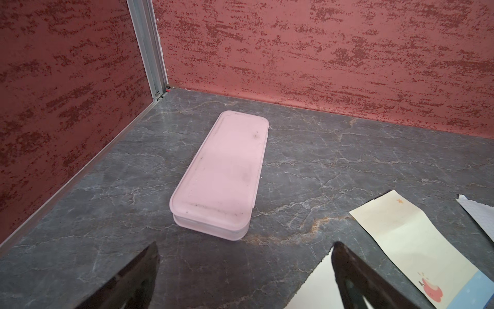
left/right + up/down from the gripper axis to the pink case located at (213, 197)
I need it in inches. It's 1.4 inches to the left and 1.5 inches down.
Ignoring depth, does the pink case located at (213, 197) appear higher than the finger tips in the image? Yes.
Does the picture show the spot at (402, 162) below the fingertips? No.
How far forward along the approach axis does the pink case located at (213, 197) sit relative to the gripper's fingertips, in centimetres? Roughly 8.7 centimetres.
